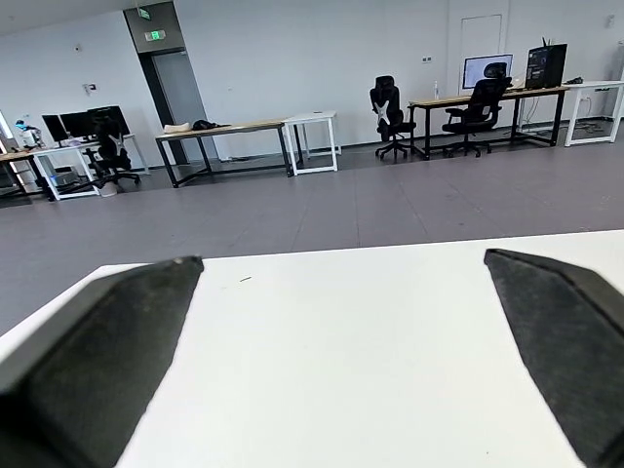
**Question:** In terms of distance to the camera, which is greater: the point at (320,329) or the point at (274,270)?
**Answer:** point at (274,270)

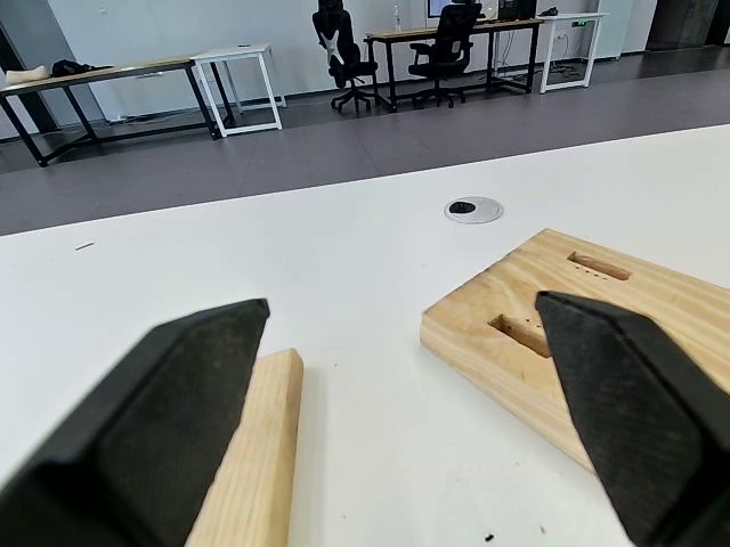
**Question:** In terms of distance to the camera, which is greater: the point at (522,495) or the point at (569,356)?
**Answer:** point at (522,495)

